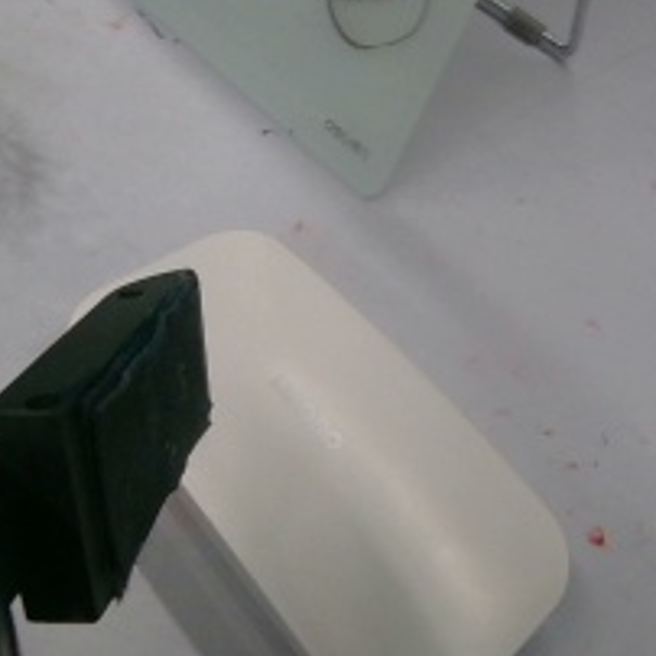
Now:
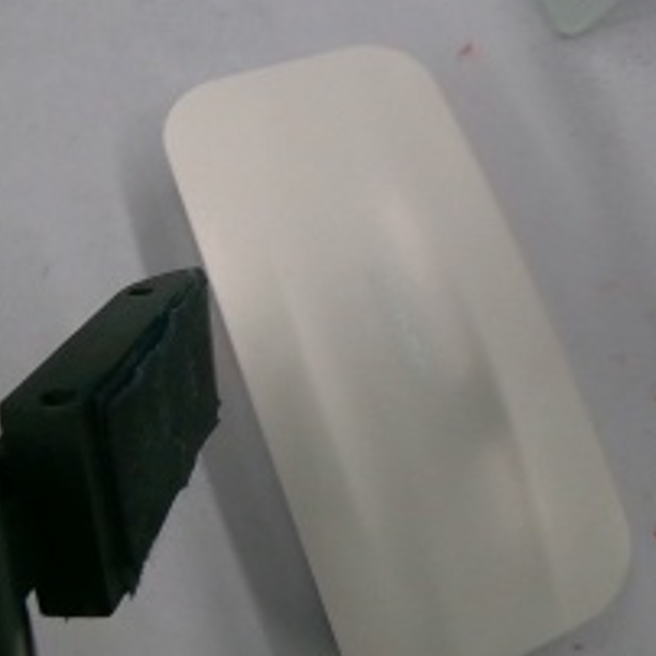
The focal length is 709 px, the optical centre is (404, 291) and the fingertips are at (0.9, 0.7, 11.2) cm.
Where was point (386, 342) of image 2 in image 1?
[300, 426]
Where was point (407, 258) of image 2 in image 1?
[302, 363]
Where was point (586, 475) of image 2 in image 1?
[504, 491]
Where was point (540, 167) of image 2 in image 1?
[386, 290]
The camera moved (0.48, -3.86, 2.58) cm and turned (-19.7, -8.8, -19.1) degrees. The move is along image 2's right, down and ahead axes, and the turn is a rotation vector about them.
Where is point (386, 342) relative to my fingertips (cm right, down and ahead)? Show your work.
Match in image 1: (300, 426)
Lens distortion: small
Corrected for the turn = (300, 426) rotated by (19.7, 8.8, 19.1) degrees = (411, 161)
Parallax in y = 161 − 342 = -181 px
Pixels from centre = 161 − 291 = -130 px
Depth = (focal length × move down − pixels from centre × move ahead) / parallax = (709 × (-3.86) − (-130) × 2.58) / (-181) = (-2736.74 − (-335.4)) / (-181) = -2401.34 / (-181) = 13.3 cm
Right of the camera = (x − centre x) × depth / focal length = (386 − 404) × 13.3 / 709 = -0.3 cm
Down from the camera = (y − centre y) × depth / focal length = (342 − 291) × 13.3 / 709 = 1.0 cm
Offset = (right, down, depth) − fingertips = (-0.3, 1.0, 13.3) − (0.9, 0.7, 11.2) = (-1.2, 0.3, 2.1) cm
Between the fingers? no
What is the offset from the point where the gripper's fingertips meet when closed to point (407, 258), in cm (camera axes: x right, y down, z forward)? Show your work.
Match in image 1: (302, 363)
Lens distortion: small
Corrected for the turn = (302, 363) rotated by (19.7, 8.8, 19.1) degrees = (432, 100)
Parallax in y = 100 − 258 = -158 px
Pixels from centre = 100 − 291 = -191 px
Depth = (focal length × move down − pixels from centre × move ahead) / parallax = (709 × (-3.86) − (-191) × 2.58) / (-158) = (-2736.74 − (-492.78)) / (-158) = -2243.96 / (-158) = 14.2 cm
Right of the camera = (x − centre x) × depth / focal length = (407 − 404) × 14.2 / 709 = 0.1 cm
Down from the camera = (y − centre y) × depth / focal length = (258 − 291) × 14.2 / 709 = -0.7 cm
Offset = (right, down, depth) − fingertips = (0.1, -0.7, 14.2) − (0.9, 0.7, 11.2) = (-0.8, -1.4, 3.0) cm
Between the fingers? no
